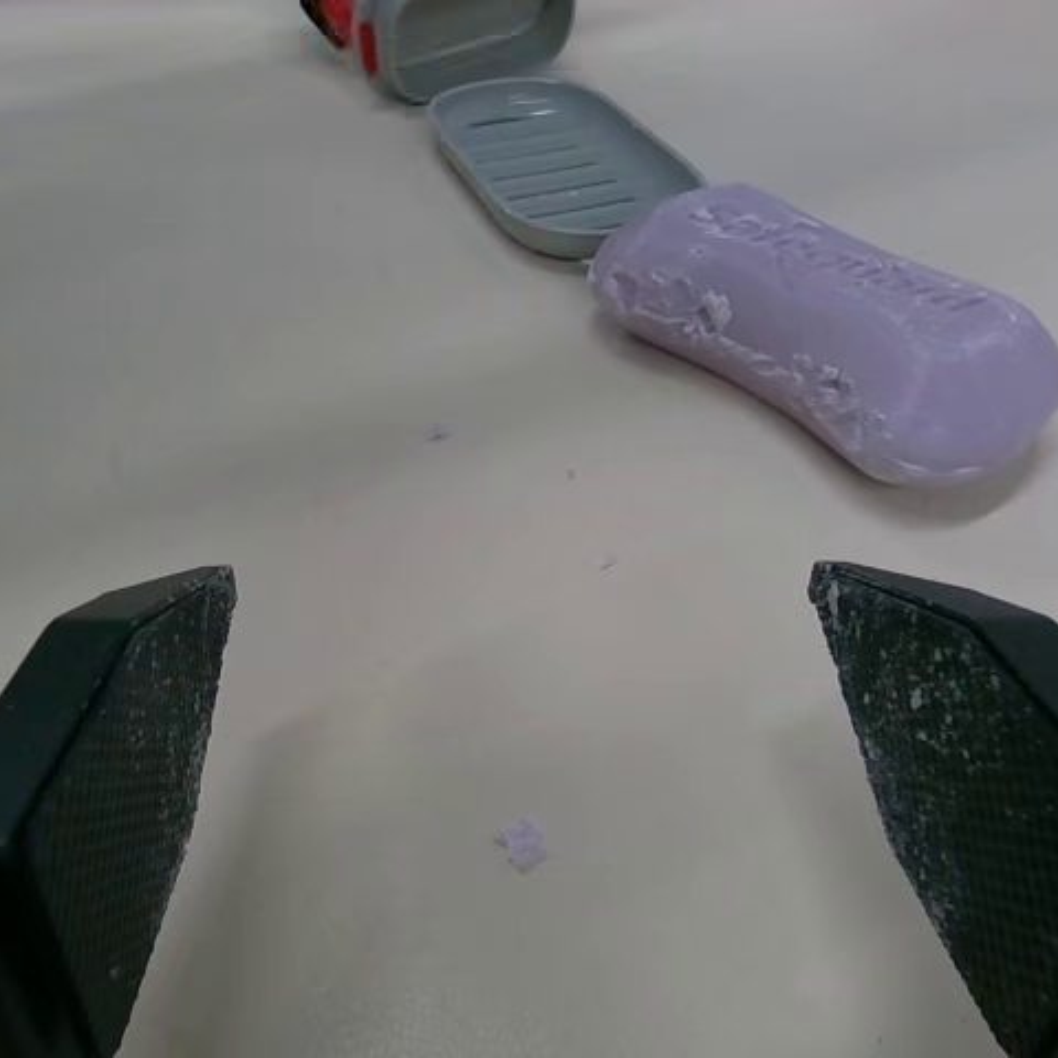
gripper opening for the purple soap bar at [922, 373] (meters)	0.036
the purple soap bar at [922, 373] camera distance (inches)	5.6
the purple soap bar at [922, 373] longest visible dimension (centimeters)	8.7
